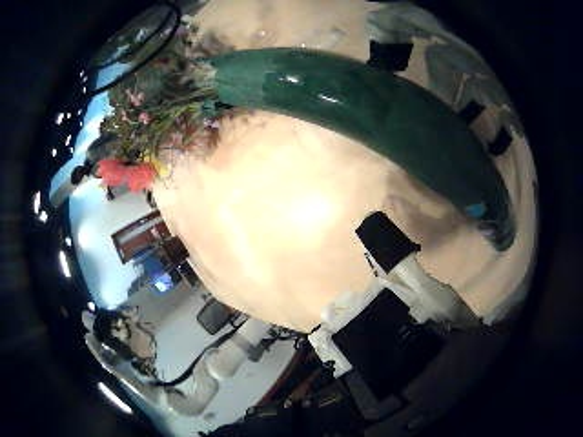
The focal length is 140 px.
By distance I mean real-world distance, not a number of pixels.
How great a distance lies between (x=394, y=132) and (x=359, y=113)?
0.046ft

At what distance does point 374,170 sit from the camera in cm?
7.9

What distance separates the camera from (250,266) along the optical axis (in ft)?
0.736

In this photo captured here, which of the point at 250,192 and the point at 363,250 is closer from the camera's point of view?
the point at 363,250

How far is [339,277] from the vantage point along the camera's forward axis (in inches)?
5.21

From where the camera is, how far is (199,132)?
0.115 meters

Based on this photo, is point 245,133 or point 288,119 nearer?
point 288,119

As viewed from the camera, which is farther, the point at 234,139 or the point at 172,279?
the point at 172,279

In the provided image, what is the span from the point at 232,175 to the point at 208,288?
79.3cm

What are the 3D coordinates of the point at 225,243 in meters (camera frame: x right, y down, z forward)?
(-0.115, 0.052, 0.240)

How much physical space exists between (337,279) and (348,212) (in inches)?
3.13

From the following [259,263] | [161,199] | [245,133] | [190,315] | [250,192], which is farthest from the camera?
[190,315]

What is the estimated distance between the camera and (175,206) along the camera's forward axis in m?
0.352

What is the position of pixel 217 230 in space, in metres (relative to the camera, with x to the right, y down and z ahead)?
(-0.127, 0.028, 0.235)

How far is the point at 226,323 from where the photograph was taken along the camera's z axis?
1670 millimetres

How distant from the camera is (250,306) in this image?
1.163ft

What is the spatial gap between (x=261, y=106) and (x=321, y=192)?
2.87 inches

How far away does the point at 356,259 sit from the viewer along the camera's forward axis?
113mm

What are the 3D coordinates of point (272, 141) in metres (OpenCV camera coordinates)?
(-0.013, -0.063, 0.108)

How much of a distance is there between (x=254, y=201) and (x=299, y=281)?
117 mm

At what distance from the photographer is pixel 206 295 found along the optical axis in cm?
178.2

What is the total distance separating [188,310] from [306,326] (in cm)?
299.3

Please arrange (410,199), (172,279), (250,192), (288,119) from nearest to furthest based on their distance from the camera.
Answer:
(410,199)
(288,119)
(250,192)
(172,279)
